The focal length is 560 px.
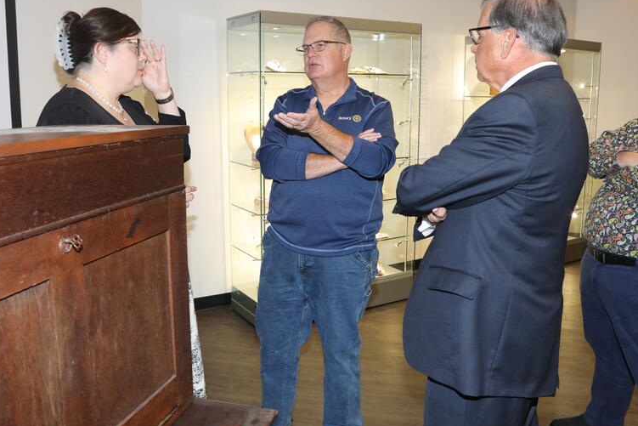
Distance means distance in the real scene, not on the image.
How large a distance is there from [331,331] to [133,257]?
1449 millimetres

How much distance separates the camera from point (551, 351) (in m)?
1.75

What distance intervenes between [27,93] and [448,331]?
2457 mm

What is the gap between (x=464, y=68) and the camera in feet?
18.0

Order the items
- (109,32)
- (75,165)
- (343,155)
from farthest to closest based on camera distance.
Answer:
(343,155) > (109,32) > (75,165)

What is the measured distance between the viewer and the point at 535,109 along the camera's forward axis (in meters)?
1.48

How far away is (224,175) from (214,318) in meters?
1.08

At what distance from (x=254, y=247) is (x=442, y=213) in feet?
8.87

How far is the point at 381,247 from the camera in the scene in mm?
4623

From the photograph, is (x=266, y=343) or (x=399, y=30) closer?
(x=266, y=343)

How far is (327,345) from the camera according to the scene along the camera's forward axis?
2479mm

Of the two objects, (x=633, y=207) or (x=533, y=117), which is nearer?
(x=533, y=117)

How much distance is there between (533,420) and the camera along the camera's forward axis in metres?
1.95

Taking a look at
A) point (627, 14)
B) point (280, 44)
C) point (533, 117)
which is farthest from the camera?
point (627, 14)

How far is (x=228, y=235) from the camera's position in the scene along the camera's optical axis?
4.43 meters

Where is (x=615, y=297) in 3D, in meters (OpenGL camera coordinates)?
(1.23, -0.35, -2.36)

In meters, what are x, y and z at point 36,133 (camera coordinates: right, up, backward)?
(-0.52, 0.15, -1.02)

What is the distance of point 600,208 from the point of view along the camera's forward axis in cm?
241

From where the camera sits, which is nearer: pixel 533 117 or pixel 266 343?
pixel 533 117

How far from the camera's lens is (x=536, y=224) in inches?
62.2

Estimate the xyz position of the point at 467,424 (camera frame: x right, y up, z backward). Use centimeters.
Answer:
(44, -62, -169)

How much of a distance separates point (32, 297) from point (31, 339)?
6cm

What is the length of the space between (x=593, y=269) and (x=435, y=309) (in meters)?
1.17
